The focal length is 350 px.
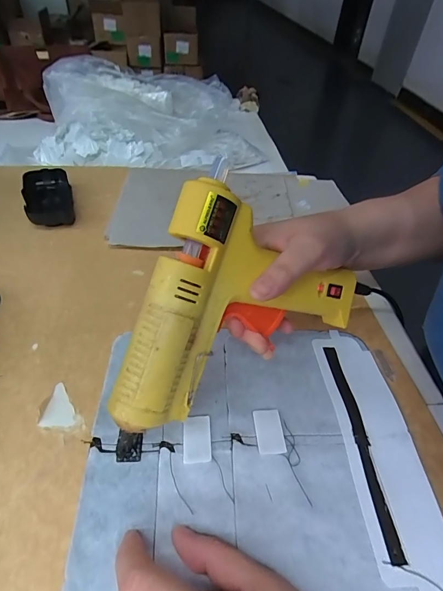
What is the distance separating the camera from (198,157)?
2.182ft

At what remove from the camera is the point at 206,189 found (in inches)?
8.47

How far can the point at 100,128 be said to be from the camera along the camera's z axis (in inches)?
24.05

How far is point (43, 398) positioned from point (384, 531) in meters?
0.247

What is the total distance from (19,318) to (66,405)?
111 mm

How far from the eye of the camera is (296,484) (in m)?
0.221

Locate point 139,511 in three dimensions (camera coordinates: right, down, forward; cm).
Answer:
(-5.0, 13.3, 21.1)

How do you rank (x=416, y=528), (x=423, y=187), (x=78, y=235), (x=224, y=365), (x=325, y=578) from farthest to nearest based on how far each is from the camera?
(x=78, y=235) > (x=423, y=187) > (x=224, y=365) > (x=416, y=528) > (x=325, y=578)

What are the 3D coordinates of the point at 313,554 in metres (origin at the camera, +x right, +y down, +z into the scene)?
(0.053, 0.149, 0.198)

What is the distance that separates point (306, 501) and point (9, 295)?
31.1 cm

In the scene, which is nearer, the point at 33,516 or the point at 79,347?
the point at 33,516

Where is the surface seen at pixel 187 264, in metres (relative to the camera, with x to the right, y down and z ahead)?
(-0.021, -0.019, 0.215)

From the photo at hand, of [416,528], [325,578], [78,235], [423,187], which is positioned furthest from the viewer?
[78,235]

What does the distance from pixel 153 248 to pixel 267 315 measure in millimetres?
184

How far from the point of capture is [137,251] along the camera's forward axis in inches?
15.49

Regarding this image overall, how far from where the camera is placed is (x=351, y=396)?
27.5cm

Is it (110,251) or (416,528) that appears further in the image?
(110,251)

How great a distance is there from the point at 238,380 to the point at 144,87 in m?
0.661

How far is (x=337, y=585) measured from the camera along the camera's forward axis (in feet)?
0.620

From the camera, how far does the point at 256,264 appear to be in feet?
0.798

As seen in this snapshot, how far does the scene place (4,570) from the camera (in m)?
0.186

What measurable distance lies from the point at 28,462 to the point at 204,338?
142 mm
